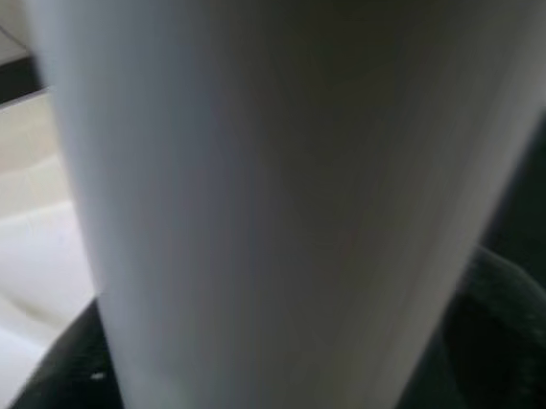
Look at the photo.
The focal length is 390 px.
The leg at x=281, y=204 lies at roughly 2.1 inches from the camera.
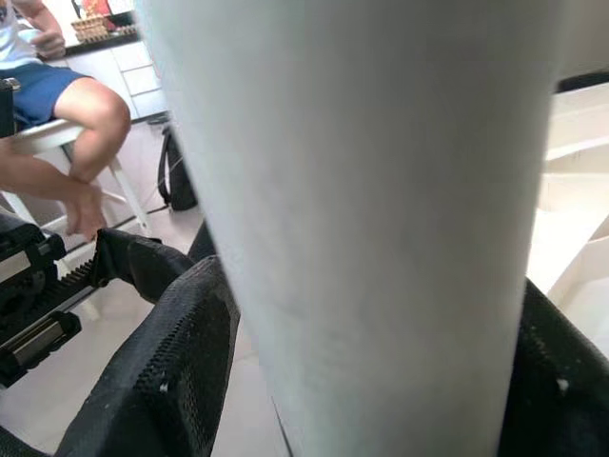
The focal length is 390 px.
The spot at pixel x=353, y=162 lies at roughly 1.9 inches from the camera.
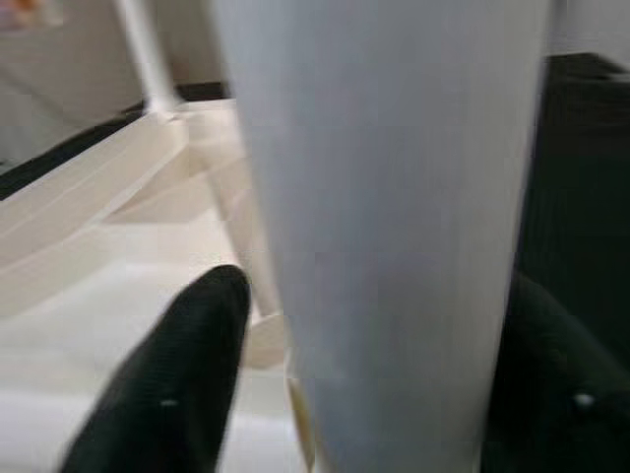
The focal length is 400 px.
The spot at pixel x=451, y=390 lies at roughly 2.4 inches from the camera.
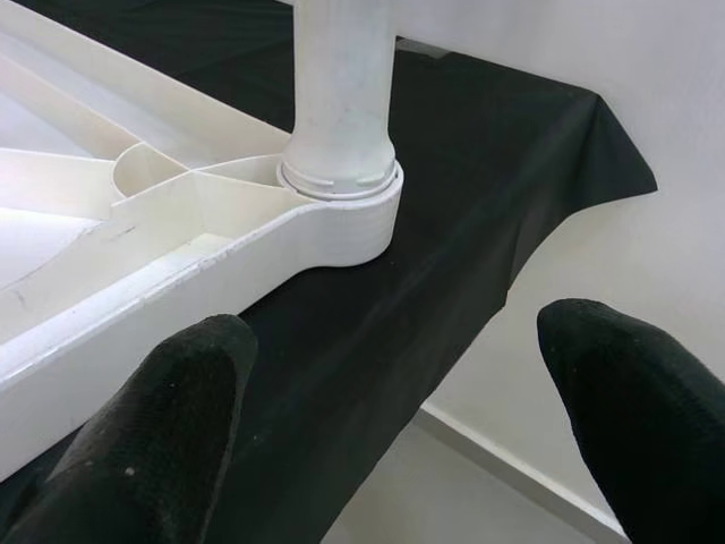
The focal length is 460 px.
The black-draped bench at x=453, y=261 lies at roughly 9.7 inches from the camera.
